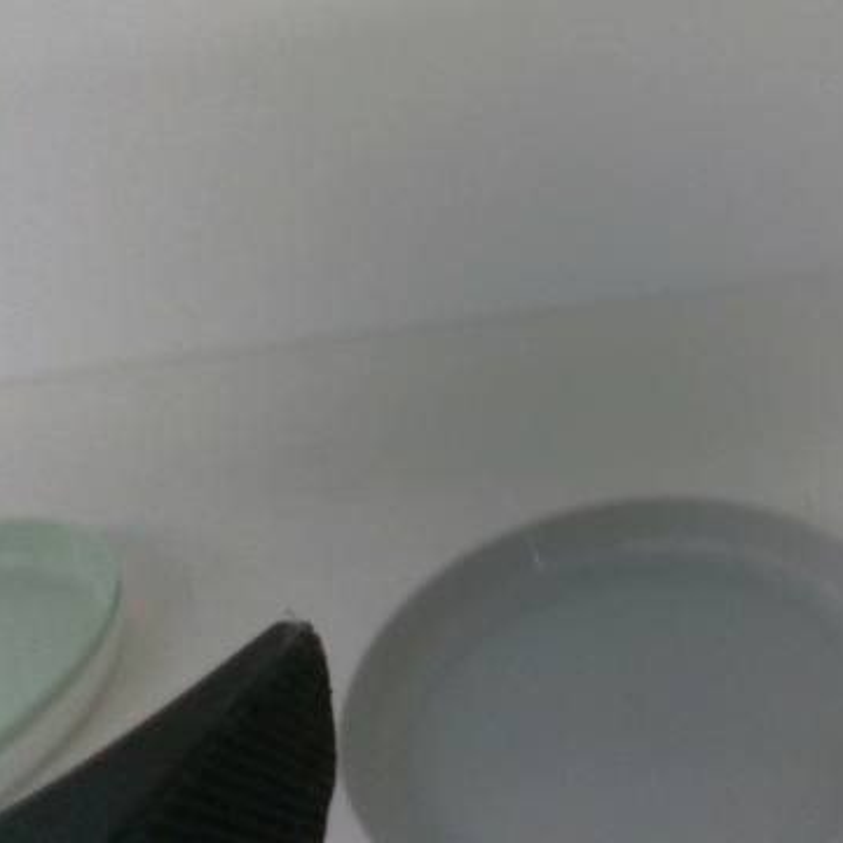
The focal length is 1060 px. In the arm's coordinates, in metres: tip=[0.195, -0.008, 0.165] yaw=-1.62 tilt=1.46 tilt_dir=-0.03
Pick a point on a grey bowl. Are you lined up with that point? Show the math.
Grey bowl: at (642, 682)
Going straight down, the gripper lands: below the image
Offset right in the image ~ -0.013 m
Offset up in the image ~ 0.185 m
Image right, in the arm's axes = (cos(yaw), sin(yaw)) = (cos(-1.62), sin(-1.62)) = (-0.049, -0.999)
Image up, in the arm's axes = (-sin(yaw), cos(yaw)) = (0.999, -0.049)
Move = offset right * image right + offset up * image up = -0.013 * (-0.049, -0.999) + 0.185 * (0.999, -0.049) = (0.185, 0.004) m
Target = tip + move = (0.195, -0.008) + (0.185, 0.004) = (0.380, -0.004) m
Distance to move = sqrt(0.185**2 + 0.004**2) = 0.185 m
Lined up (within 0.02 m)? 0.185 >= 0.02, so no
